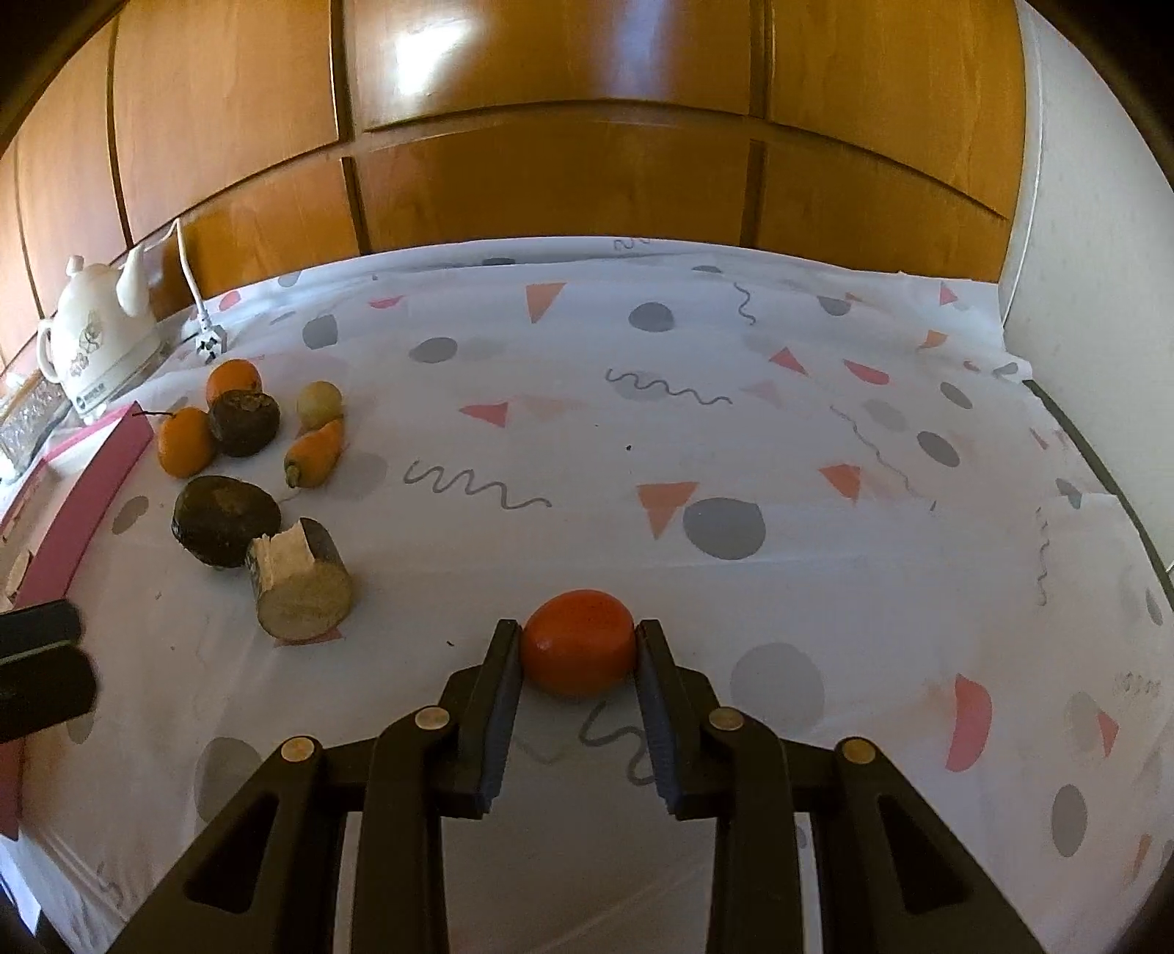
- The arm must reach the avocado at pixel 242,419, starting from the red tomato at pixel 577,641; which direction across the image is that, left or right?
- Left.
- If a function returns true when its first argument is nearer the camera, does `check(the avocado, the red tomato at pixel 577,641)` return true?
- No.
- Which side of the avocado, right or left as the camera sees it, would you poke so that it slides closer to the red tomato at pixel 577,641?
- Left.
